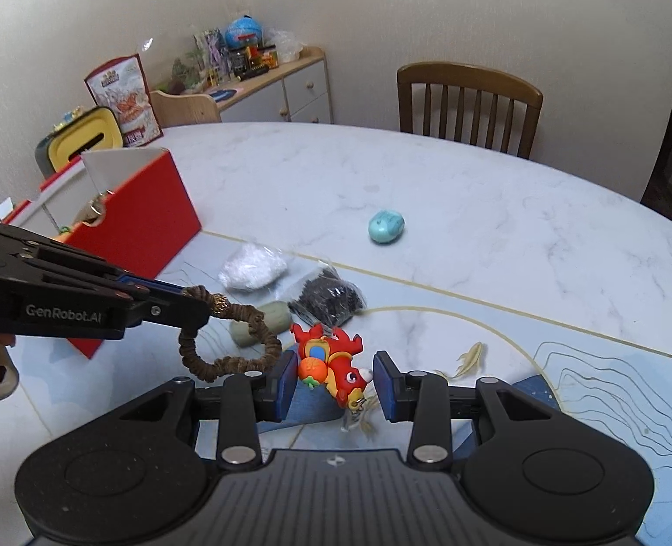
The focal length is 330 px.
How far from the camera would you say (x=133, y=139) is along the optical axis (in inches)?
23.85

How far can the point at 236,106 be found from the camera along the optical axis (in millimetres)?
689

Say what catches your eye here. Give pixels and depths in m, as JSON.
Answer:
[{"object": "red dragon keychain toy", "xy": [332, 369], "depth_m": 0.139}, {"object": "scrunchie", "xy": [233, 361], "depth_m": 0.198}, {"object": "open red box", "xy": [142, 225], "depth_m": 0.284}]

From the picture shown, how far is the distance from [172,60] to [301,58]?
46.1cm

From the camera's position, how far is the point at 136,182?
26.5 centimetres

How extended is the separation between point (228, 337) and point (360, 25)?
3.572ft

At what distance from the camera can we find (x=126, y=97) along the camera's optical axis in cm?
53.6

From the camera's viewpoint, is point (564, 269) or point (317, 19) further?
point (317, 19)

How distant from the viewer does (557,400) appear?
0.620 ft

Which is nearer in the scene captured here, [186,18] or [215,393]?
[215,393]

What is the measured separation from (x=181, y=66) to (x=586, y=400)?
1092mm

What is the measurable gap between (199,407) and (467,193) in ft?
1.210

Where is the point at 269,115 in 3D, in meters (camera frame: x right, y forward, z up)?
(-0.182, 0.819, 0.438)

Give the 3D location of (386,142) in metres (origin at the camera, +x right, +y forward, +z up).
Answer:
(0.076, 0.466, 0.199)

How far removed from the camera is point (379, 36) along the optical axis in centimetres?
87.5

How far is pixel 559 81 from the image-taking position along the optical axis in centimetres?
71.7

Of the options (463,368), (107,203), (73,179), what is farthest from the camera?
(73,179)

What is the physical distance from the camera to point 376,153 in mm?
446
